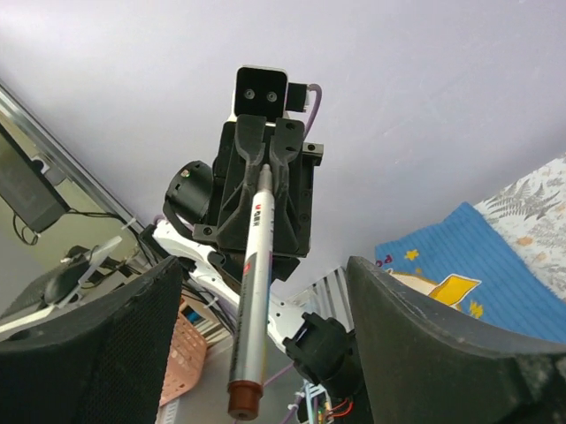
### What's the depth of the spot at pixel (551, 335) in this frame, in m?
0.48

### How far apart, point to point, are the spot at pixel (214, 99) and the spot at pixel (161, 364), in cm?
65

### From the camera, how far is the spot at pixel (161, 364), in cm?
12

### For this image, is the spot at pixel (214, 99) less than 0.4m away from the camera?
No

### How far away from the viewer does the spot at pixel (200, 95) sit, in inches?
28

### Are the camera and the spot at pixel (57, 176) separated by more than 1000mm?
No

